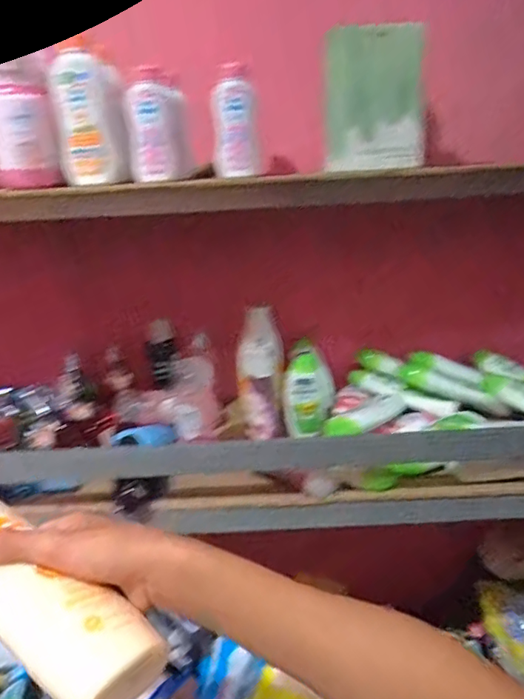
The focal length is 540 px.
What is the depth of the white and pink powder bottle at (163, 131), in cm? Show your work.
Edge pixels: (152, 65), (164, 181)
Actual size ≈ 13.8 cm
Apparent size = √((164 − 152)² + (181 − 65)²) = 117 px
Distance = focal length × actual size / apparent size = 540 × 13.8 / 117 = 63.7 cm
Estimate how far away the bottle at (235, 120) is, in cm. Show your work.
Edge pixels: (227, 63), (238, 178)
Actual size ≈ 13.6 cm
Apparent size = √((238 − 227)² + (178 − 63)²) = 116 px
Distance = focal length × actual size / apparent size = 540 × 13.6 / 116 = 63.3 cm
